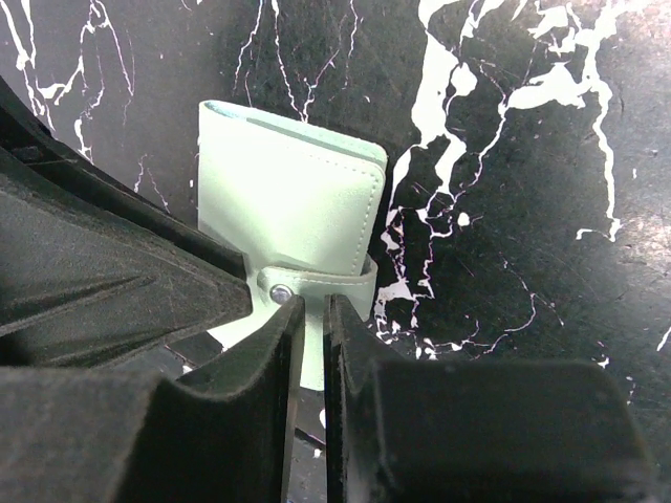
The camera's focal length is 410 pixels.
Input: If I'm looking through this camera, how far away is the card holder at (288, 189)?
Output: Approx. 5.6 inches.
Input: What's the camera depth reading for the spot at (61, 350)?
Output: Approx. 4.9 inches.
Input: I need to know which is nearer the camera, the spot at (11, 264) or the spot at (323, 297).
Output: The spot at (11, 264).
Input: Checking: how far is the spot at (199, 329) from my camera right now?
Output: Approx. 5.4 inches.
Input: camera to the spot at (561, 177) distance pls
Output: Approx. 4.7 inches.
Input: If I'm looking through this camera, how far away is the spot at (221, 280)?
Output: Approx. 5.3 inches.
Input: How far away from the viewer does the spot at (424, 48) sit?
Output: Approx. 4.8 inches.
